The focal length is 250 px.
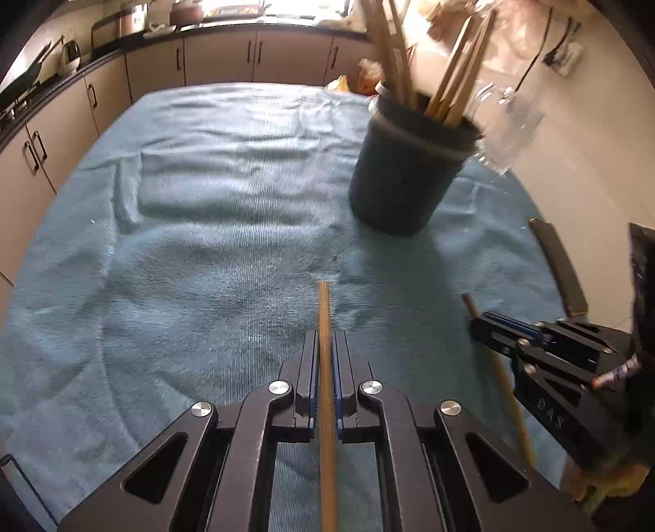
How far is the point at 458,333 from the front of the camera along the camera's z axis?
0.17 m

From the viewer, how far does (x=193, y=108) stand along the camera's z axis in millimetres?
256

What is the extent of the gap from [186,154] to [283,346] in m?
0.21

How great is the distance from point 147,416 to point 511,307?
295mm

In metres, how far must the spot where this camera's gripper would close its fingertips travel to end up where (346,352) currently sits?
0.03

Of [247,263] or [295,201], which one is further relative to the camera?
[295,201]

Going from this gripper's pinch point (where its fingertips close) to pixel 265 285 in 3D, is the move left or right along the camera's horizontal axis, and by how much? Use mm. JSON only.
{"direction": "left", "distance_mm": 38}

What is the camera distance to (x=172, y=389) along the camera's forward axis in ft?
0.36

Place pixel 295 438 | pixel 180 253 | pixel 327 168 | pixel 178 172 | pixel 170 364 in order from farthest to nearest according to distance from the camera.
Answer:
pixel 327 168 > pixel 178 172 > pixel 180 253 > pixel 170 364 > pixel 295 438

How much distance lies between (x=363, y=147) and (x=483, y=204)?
197 mm

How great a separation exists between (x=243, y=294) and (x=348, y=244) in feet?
0.27

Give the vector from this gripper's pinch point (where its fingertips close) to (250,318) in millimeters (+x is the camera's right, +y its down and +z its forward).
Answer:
(-44, -8, 11)

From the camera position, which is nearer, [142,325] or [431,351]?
[142,325]

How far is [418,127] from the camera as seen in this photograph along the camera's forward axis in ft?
0.40

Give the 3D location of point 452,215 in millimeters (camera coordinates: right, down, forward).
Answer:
(132, -60, 234)

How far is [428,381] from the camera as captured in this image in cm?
14.3

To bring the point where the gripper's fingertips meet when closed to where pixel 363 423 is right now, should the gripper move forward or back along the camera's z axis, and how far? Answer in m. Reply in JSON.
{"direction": "back", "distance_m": 0.066}

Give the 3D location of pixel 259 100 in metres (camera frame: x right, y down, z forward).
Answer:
(-0.094, -0.245, 0.289)

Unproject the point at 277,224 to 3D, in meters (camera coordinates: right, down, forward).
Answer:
(-0.035, -0.036, 0.180)

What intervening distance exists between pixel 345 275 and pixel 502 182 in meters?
0.36

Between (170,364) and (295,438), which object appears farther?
(170,364)

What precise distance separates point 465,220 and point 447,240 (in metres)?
0.05

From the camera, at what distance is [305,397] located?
7.3cm

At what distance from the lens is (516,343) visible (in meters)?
0.12

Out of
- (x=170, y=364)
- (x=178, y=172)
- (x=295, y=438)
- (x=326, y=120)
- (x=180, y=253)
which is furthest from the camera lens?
(x=326, y=120)

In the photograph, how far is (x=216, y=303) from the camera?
0.14 m

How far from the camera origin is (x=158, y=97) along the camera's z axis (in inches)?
10.61
